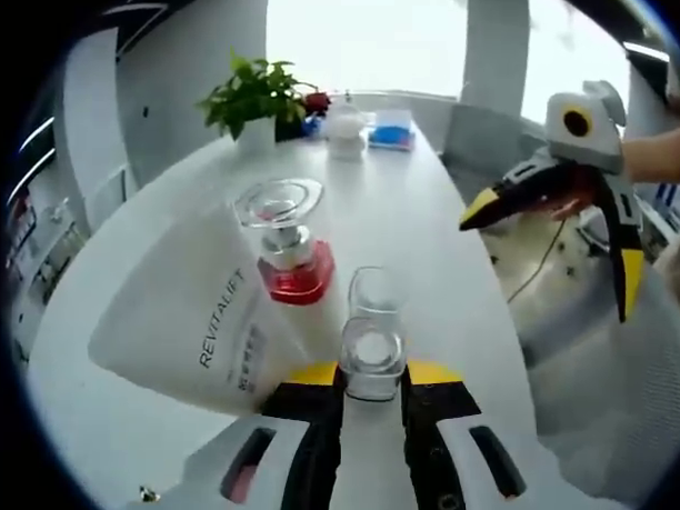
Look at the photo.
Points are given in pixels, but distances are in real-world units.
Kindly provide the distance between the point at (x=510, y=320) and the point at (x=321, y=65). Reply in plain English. Between the point at (x=510, y=320) and the point at (x=321, y=65), the distance is 224.6 centimetres.
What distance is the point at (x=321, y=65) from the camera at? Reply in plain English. The depth of the point at (x=321, y=65) is 156.5 centimetres.
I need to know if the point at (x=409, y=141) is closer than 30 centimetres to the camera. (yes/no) No
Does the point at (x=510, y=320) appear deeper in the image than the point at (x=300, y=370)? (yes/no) Yes
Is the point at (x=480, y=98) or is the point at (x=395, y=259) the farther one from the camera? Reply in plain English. In terms of distance to the camera, between the point at (x=480, y=98) and the point at (x=395, y=259) the larger belongs to the point at (x=480, y=98).
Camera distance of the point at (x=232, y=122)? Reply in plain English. The distance from the camera to the point at (x=232, y=122) comes out to 60.2 centimetres.
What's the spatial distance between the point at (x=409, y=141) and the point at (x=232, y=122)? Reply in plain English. The segment joining the point at (x=409, y=141) and the point at (x=232, y=122) has a length of 56.4 centimetres.
